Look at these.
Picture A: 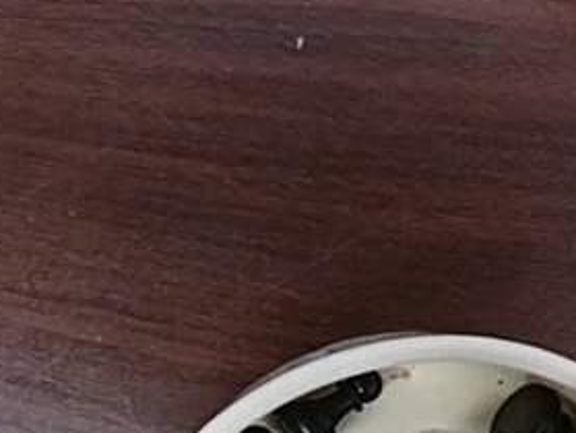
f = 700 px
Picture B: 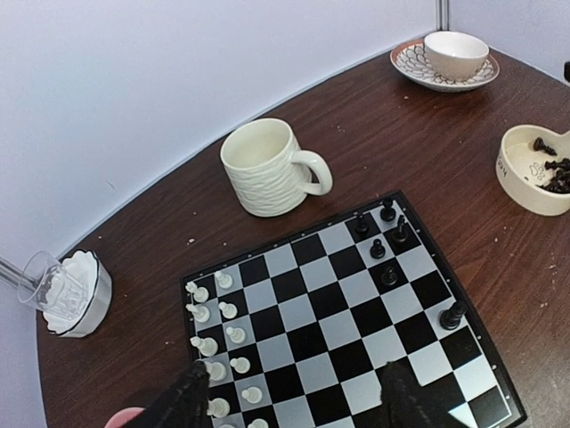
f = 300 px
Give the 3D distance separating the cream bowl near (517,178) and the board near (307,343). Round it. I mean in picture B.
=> 30 centimetres
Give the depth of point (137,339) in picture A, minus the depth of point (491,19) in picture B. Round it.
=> -33 centimetres
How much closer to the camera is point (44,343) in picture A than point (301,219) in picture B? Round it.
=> 20 centimetres
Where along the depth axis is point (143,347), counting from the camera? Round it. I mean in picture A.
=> 17 centimetres
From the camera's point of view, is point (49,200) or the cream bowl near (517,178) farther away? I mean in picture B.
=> point (49,200)
